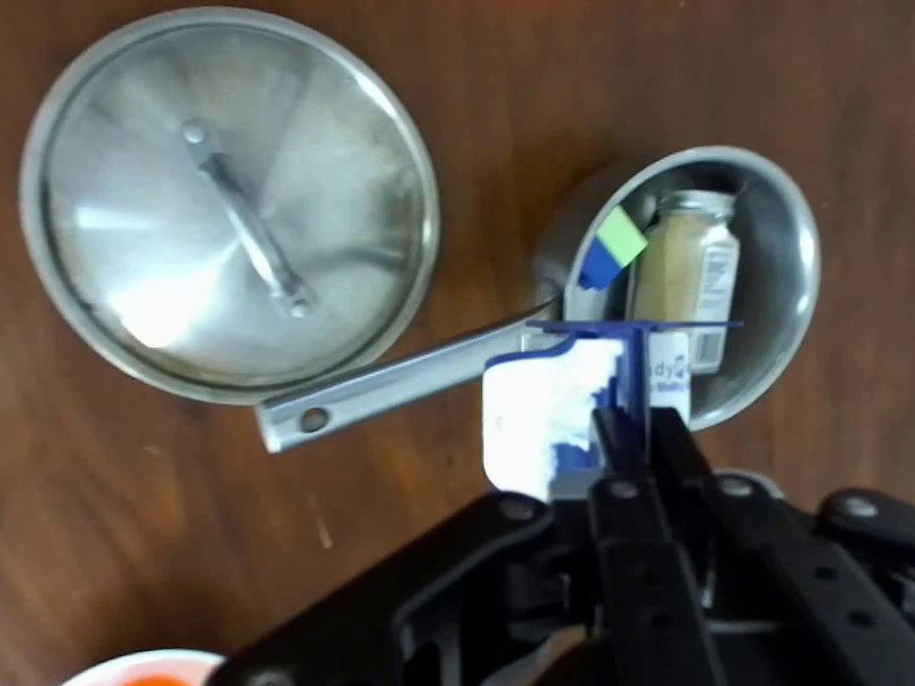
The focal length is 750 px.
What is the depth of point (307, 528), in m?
0.451
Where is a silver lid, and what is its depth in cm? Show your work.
Location: (231, 190)
Edges: (36, 267), (418, 134)
Span in the image = √((418 − 36)² + (267 − 134)²) = 404 px
Real span ≈ 19.3 cm
Distance = focal length × real span ÷ span in the image = 750 × 19.3 ÷ 404 = 35.8 cm
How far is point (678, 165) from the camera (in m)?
0.353
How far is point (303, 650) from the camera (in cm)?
9.0
